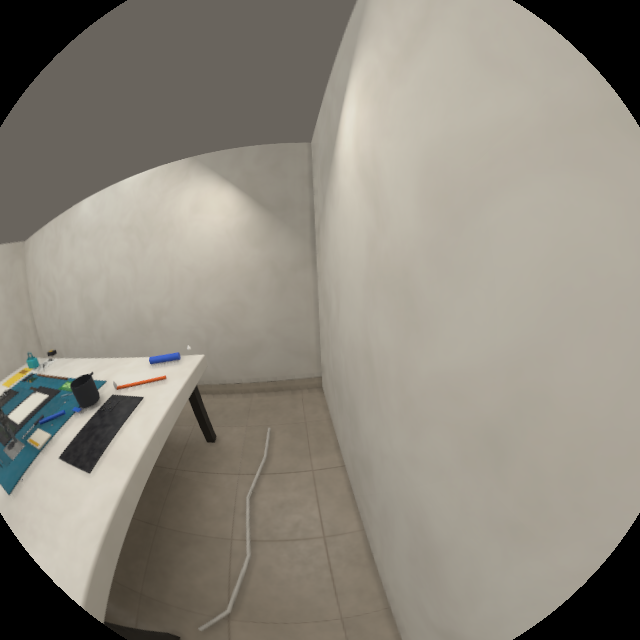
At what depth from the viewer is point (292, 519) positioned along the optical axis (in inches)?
35.51

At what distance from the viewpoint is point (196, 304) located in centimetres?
183.1

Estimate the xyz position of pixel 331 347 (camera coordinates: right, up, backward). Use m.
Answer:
(0.077, -0.184, -1.496)

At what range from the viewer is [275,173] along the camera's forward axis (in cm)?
160.5

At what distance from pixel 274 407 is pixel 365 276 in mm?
1642

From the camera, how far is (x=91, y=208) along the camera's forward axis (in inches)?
51.22

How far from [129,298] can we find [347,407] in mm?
2242

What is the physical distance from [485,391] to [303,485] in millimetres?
1343

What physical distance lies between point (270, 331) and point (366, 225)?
5.053 ft

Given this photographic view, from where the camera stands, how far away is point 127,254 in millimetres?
1565

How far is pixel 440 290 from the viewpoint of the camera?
337 millimetres

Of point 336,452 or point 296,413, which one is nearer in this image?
point 336,452

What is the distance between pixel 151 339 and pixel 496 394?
100.03 inches

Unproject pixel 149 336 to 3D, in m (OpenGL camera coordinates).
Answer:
(-1.737, -0.168, -1.834)

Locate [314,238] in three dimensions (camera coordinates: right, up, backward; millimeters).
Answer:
(-47, 691, -1824)

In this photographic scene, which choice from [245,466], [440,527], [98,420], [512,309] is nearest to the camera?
[512,309]

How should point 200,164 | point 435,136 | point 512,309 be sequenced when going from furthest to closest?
1. point 200,164
2. point 435,136
3. point 512,309

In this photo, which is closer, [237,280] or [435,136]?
[435,136]

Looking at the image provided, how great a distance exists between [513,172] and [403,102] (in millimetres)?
324

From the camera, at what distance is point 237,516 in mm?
885

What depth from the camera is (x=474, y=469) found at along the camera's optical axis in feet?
0.768

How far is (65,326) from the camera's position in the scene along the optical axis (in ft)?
5.148

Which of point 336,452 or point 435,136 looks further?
point 336,452
